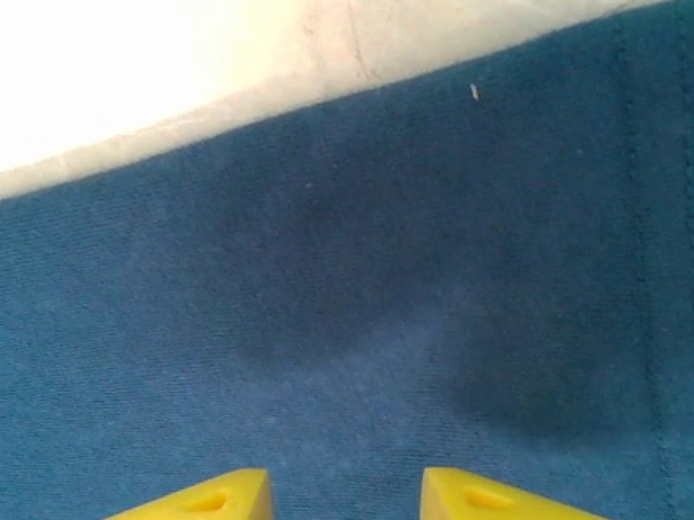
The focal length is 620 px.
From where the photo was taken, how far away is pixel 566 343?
3.89 inches

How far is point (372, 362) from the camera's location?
109 mm

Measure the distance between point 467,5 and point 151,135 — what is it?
2.13 inches

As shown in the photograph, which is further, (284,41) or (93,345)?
(93,345)

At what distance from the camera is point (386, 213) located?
9.6cm

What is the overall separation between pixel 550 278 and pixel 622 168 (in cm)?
1.9

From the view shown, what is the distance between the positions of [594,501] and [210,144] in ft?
0.302

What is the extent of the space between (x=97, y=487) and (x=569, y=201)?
0.383ft

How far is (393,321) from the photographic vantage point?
4.11 inches

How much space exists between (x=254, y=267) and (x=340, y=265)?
15 mm

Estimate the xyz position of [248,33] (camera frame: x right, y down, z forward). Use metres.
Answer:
(-0.015, -0.034, 0.093)

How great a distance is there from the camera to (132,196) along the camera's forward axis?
0.103 meters

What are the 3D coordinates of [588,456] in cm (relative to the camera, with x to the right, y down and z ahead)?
(4.2, 3.4, 10.8)

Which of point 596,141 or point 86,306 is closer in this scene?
point 596,141

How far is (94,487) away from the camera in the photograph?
0.449ft

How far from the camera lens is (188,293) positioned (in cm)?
11.0

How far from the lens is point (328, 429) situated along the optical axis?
0.382ft

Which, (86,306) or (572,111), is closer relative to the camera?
(572,111)

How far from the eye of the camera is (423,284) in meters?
0.100

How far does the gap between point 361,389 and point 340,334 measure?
0.012 meters

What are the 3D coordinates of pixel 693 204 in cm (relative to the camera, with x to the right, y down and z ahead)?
(4.8, -0.8, 8.6)
